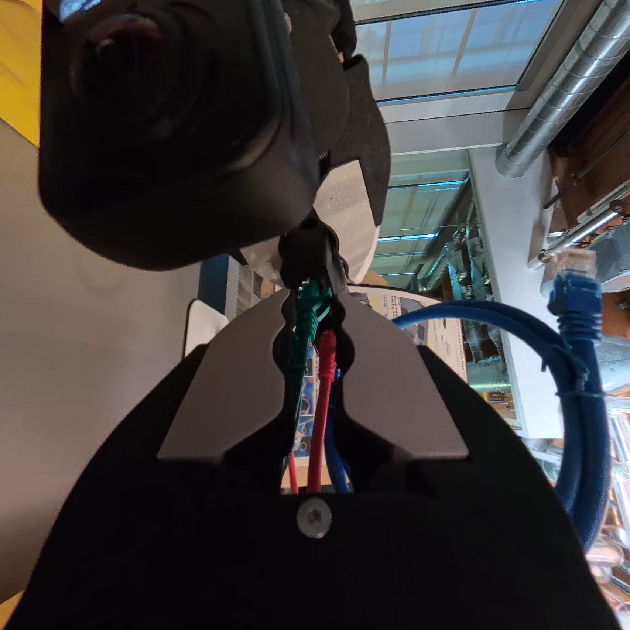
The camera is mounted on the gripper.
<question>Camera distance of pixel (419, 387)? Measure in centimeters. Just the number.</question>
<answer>8.0</answer>
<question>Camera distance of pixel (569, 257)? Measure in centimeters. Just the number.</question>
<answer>11.0</answer>
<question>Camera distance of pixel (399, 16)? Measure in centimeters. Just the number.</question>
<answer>237.5</answer>
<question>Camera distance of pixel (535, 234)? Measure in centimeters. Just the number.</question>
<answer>286.5</answer>
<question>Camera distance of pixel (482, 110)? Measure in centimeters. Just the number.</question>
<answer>308.7</answer>
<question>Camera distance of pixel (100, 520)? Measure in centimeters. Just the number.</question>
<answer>5.4</answer>
